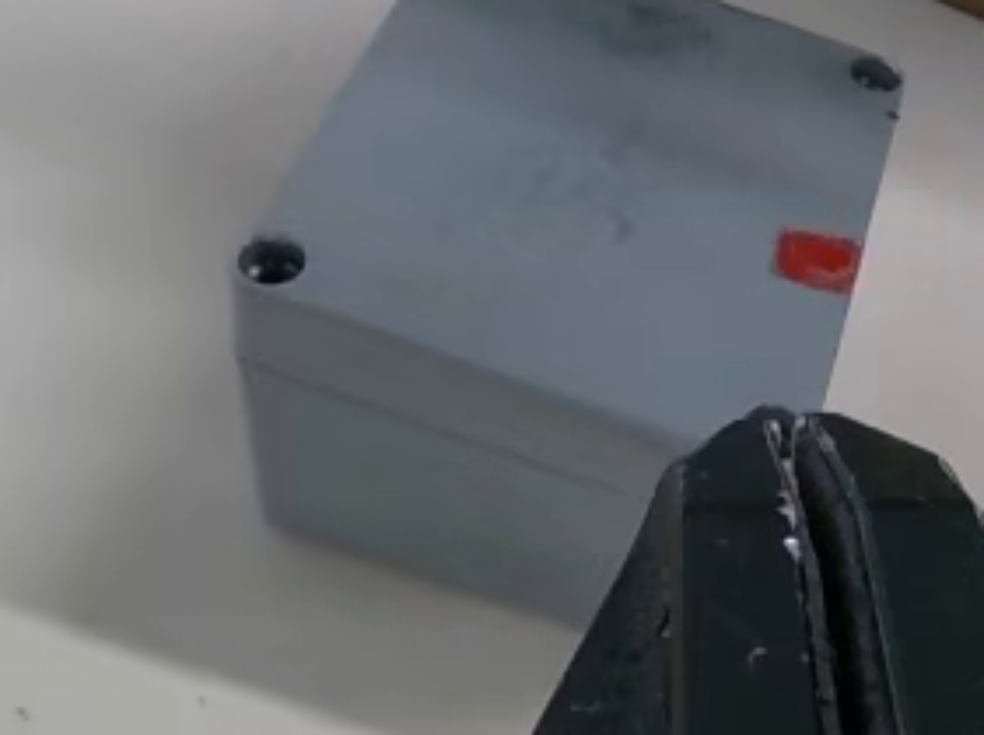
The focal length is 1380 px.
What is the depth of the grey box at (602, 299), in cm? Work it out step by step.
Real span ~ 6.7 cm
Opposite edges: (283, 193), (828, 374)
Apparent span = sqrt((828 - 283)**2 + (374 - 193)**2) = 574 px
Depth = focal length * real span / apparent span = 1380 * 6.7 / 574 = 16.1 cm
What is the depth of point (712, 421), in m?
0.154
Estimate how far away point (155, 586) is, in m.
0.191
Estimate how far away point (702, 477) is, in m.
0.082
